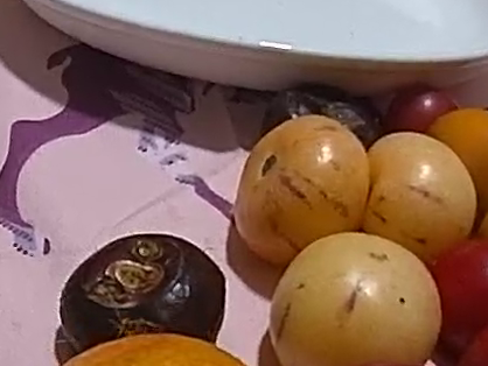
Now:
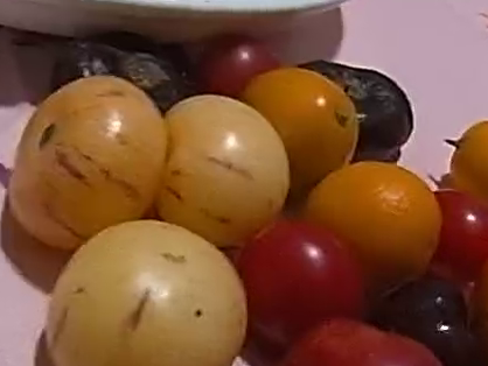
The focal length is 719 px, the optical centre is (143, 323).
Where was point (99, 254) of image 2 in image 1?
[315, 257]
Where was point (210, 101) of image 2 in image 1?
[405, 137]
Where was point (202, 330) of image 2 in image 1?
[406, 314]
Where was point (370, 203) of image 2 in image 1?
out of view
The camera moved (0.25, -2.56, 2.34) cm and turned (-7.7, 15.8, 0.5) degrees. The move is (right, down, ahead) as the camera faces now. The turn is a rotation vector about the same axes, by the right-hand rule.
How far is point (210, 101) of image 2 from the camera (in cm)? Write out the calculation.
Match in image 1: (405, 137)
Lens distortion: too large to triangulate
Depth by eye ~ 17.1 cm
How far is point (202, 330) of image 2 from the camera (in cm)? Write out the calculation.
Match in image 1: (406, 314)
Lens distortion: too large to triangulate
Depth by eye ~ 13.8 cm
